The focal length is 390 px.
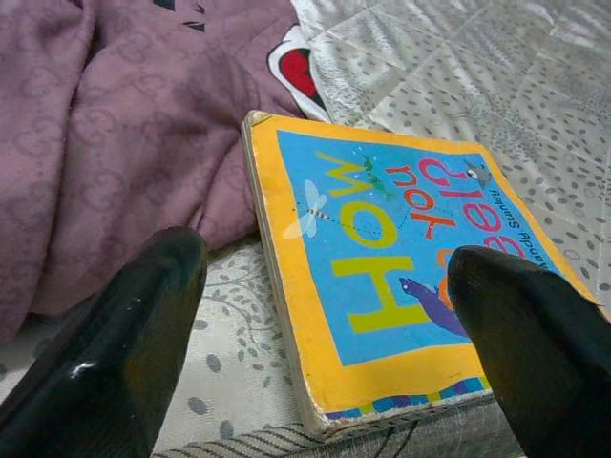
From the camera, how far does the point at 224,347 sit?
0.541 ft

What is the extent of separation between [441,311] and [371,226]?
0.054m

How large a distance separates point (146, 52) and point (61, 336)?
162 mm

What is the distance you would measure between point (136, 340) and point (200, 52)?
18.1 centimetres

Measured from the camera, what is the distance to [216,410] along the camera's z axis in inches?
5.86

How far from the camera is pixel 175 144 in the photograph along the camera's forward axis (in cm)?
17.0

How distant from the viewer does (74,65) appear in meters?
0.158

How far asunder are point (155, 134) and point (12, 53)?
55 millimetres

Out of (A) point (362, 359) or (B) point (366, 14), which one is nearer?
(A) point (362, 359)

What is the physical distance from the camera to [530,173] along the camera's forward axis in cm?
31.2

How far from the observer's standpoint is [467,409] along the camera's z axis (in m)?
0.171

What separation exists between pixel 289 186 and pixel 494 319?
13.5 centimetres

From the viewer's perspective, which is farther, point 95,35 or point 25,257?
point 95,35

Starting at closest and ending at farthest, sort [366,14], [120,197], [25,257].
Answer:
[25,257]
[120,197]
[366,14]

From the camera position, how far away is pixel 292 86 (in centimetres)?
26.5

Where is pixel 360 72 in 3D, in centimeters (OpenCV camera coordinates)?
(4.5, -14.1, 35.0)

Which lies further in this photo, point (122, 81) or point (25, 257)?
point (122, 81)

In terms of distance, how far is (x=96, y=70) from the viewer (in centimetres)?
16.2

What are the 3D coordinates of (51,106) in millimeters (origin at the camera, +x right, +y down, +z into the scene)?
(-93, -44, 137)

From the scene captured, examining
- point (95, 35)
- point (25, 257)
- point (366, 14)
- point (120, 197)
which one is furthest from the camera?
point (366, 14)

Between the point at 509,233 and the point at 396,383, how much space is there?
0.463 feet

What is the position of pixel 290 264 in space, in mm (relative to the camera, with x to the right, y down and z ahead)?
(-9, 16, 169)

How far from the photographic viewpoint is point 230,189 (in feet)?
0.629
